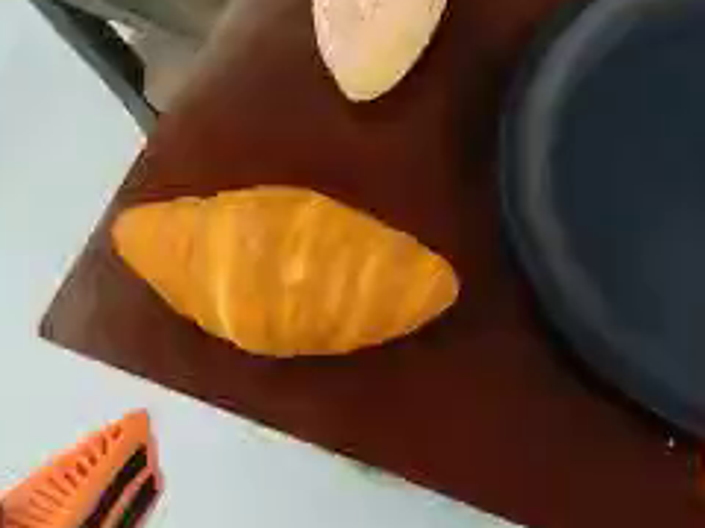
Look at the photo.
(1) i wonder if the golden-orange ridged croissant near (283,271) is wider than 9 cm
Yes or no?
Solution: No
(2) Quick question, how long is the golden-orange ridged croissant near (283,271)?
Solution: Around 12.1 cm
